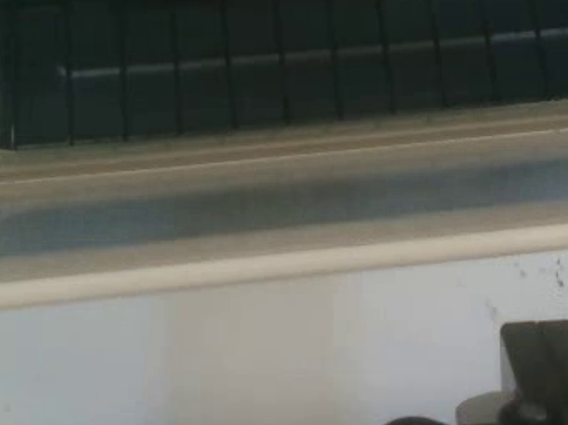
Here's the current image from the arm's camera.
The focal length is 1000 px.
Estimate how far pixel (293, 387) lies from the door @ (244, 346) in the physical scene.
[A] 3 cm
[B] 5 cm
[A] 3 cm
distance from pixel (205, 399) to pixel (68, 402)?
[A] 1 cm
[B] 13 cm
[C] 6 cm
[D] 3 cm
[C] 6 cm
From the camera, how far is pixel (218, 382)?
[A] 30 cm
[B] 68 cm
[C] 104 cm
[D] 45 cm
[D] 45 cm
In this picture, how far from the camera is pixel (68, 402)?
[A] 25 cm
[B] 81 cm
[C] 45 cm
[C] 45 cm
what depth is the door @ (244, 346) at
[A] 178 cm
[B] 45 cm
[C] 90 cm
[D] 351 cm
[B] 45 cm
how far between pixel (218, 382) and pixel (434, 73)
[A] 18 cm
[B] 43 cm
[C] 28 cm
[A] 18 cm
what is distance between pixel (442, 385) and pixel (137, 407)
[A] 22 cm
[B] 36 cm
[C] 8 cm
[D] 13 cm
[D] 13 cm
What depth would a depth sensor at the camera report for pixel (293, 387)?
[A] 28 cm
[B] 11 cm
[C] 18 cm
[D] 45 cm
[D] 45 cm
